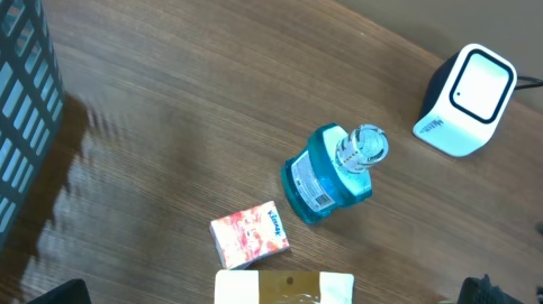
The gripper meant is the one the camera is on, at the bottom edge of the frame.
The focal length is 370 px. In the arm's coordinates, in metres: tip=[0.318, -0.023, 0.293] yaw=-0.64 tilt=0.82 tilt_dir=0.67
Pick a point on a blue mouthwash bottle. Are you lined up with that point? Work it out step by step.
Blue mouthwash bottle: pixel (326, 175)
Spot straight below the gripper: (196, 294)
Gap right in the picture ~ 0.096 m
Gap up in the picture ~ 0.100 m
Picture right, in the arm's axes = (cos(yaw), sin(yaw)) = (cos(-0.64), sin(-0.64)) = (0.802, -0.597)
Picture up, in the arm's axes = (-sin(yaw), cos(yaw)) = (0.597, 0.802)
Move = gap right * picture right + gap up * picture up = 0.096 * (0.802, -0.597) + 0.100 * (0.597, 0.802) = (0.137, 0.023) m
Goal = tip + move = (0.318, -0.023) + (0.137, 0.023) = (0.455, 0.000) m
Length of the move = sqrt(0.137**2 + 0.023**2) = 0.139 m
Lined up (within 0.02 m)? 0.139 >= 0.02, so no
